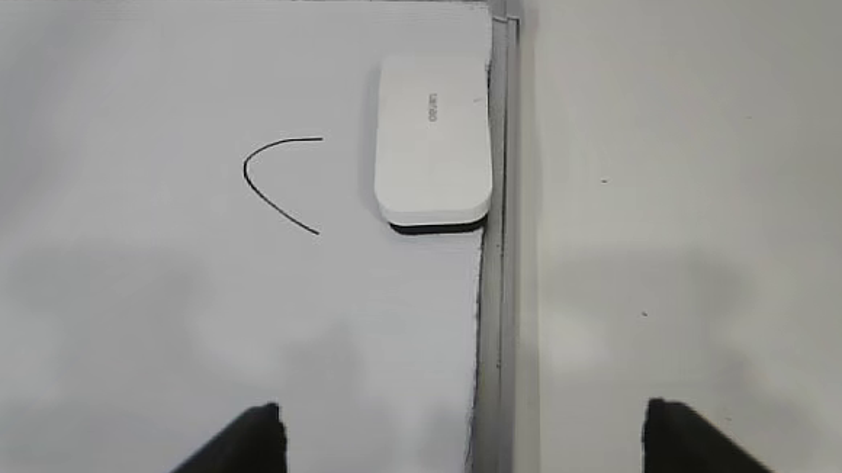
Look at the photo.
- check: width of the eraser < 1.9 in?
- no
